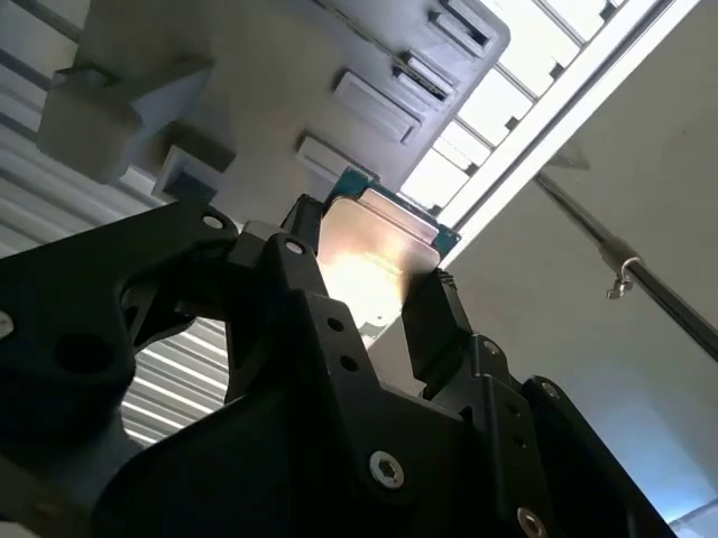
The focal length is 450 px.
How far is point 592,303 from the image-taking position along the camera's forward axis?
1397 millimetres

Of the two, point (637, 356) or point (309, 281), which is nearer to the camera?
point (309, 281)

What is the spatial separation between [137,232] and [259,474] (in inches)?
2.15

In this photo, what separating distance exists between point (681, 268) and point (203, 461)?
1.624 metres

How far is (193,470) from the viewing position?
2.32 inches

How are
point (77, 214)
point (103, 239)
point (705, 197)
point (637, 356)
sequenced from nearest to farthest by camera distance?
point (103, 239)
point (77, 214)
point (705, 197)
point (637, 356)

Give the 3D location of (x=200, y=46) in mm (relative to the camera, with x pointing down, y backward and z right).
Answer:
(-135, -268, -96)

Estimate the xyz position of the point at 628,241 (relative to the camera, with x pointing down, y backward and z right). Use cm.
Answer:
(-7.9, -128.7, 79.1)

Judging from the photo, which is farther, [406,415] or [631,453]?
[631,453]

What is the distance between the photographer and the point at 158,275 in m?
0.087

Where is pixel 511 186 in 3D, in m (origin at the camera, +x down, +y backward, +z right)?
(-0.060, -0.322, 0.111)

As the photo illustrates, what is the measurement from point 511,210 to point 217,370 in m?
1.013

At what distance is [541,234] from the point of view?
126.8 cm

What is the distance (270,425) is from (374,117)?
24.7cm

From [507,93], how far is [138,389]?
16.35 inches

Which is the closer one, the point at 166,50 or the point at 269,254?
the point at 269,254

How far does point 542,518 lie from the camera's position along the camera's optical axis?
0.068 meters

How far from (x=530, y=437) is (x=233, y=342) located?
65 millimetres

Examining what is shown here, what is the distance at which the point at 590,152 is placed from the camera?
1145 millimetres

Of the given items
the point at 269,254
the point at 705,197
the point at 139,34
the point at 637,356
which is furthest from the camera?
the point at 637,356

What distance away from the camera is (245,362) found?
94 mm

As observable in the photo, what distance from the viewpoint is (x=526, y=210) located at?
122.5cm

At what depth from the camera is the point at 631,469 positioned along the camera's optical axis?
1874 millimetres
